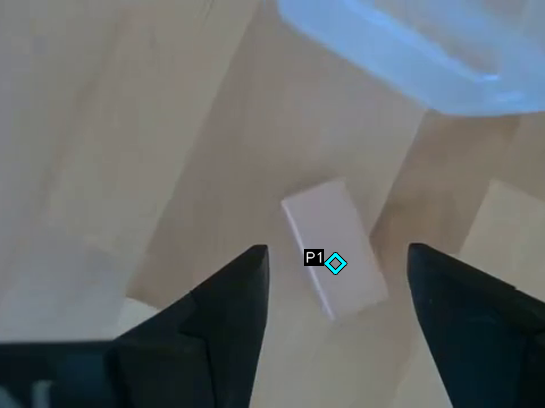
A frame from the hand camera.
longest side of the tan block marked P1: 7 cm
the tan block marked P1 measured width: 4 cm
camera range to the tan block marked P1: 18 cm
